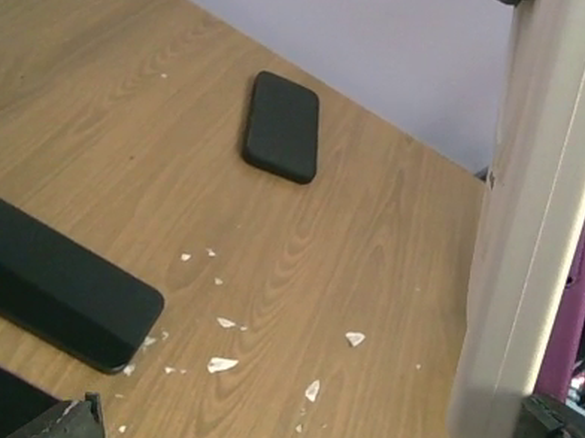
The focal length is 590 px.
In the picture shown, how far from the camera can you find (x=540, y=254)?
8.5 centimetres

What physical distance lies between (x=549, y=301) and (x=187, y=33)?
0.629 metres

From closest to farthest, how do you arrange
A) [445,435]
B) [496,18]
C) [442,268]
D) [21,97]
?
1. [445,435]
2. [21,97]
3. [442,268]
4. [496,18]

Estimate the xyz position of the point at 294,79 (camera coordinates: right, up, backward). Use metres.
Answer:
(0.003, 0.164, -0.689)

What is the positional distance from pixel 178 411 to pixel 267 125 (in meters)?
0.308

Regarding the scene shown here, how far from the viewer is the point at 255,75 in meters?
0.657

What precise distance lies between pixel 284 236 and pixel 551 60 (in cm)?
43.5

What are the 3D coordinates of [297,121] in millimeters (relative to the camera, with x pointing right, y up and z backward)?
(6, 102, -614)

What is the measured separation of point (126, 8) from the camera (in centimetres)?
63.4

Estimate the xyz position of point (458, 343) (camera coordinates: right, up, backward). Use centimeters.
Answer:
(14.8, -11.1, -51.9)

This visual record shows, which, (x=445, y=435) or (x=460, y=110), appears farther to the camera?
(x=460, y=110)

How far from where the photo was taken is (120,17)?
618mm

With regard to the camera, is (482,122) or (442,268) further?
(482,122)

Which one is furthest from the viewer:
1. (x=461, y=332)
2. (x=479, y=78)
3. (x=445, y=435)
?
(x=479, y=78)

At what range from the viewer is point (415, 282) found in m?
0.548

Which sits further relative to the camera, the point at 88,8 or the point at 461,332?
the point at 88,8

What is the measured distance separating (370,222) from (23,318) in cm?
33.1

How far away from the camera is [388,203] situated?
609 mm

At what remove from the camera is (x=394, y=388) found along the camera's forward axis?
1.492ft

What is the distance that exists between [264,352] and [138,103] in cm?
26.4

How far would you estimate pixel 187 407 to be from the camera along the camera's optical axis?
0.372 metres

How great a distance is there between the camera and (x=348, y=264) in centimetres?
52.3

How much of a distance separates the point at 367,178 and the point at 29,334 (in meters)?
0.376
